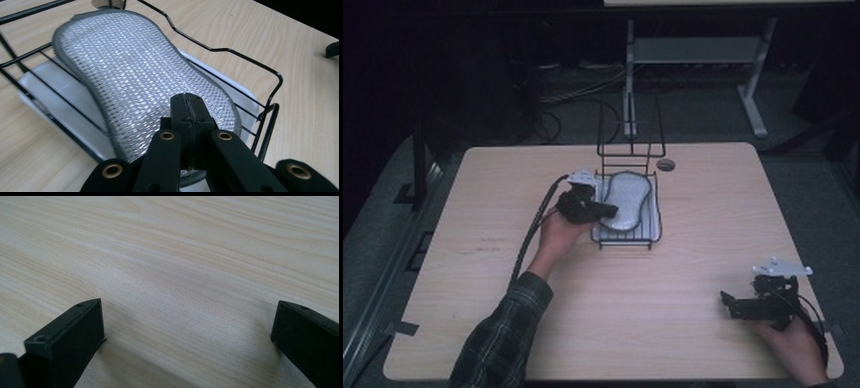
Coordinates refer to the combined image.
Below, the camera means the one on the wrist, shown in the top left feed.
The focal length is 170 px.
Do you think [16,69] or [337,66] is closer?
[16,69]

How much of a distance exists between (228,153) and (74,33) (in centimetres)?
13.9

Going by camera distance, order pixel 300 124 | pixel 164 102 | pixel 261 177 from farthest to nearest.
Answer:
pixel 300 124 > pixel 164 102 > pixel 261 177

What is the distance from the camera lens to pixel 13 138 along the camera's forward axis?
0.137 meters

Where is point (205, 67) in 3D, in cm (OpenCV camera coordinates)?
(4.2, -3.2, 19.7)

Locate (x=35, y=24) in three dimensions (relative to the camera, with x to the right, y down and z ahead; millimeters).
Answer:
(-167, -90, 216)

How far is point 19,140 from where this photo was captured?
0.448 ft

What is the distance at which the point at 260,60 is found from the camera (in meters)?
0.258

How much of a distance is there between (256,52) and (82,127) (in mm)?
259

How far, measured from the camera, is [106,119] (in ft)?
0.384

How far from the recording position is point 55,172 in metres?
0.128

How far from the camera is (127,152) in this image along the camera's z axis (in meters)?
0.090

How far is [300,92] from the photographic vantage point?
0.231 meters

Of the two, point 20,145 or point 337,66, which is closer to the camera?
point 20,145

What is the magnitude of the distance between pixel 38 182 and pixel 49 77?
0.275ft

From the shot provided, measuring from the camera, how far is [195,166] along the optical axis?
0.081 m

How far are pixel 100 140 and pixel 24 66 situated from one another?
0.293 feet
